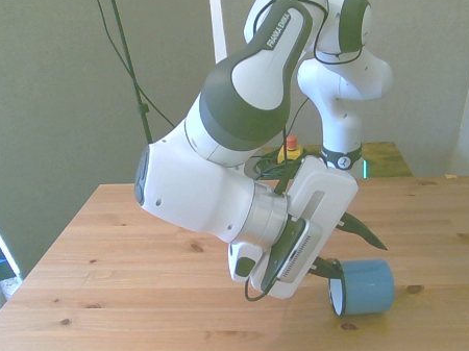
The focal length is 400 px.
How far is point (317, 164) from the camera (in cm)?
50.1
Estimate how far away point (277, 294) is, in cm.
56.7
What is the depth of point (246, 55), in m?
0.442
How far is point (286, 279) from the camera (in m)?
0.559
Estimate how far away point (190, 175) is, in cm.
44.9
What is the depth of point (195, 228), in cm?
47.5
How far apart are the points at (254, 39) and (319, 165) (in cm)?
16.6
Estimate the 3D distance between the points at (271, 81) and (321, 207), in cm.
16.8
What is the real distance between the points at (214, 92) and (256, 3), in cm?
22.1
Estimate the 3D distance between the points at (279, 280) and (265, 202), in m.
0.130
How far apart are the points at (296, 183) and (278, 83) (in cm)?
12.3
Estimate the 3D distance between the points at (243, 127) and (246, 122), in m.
0.007
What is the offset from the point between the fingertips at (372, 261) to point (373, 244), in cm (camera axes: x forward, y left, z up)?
-2.9, 0.5, 2.9
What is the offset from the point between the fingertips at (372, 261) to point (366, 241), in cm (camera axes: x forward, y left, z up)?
-3.4, 1.6, 3.3
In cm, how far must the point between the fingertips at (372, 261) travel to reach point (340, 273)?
5.4
